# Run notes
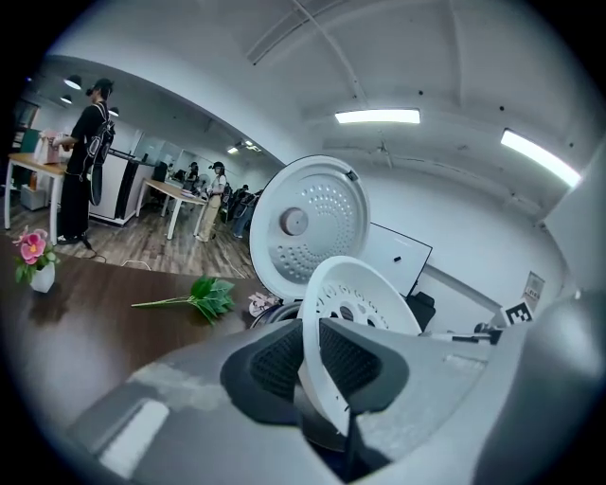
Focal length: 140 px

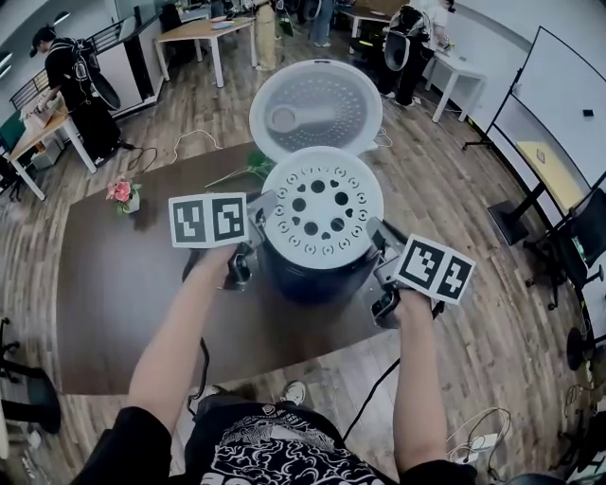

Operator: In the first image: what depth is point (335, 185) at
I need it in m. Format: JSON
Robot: {"result_m": 0.239}
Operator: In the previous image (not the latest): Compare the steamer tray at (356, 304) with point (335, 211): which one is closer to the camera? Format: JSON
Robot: {"result": "steamer tray at (356, 304)"}
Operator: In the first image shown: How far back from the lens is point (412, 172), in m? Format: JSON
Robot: {"result_m": 2.458}
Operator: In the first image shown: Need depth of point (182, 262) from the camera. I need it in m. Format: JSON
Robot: {"result_m": 1.467}
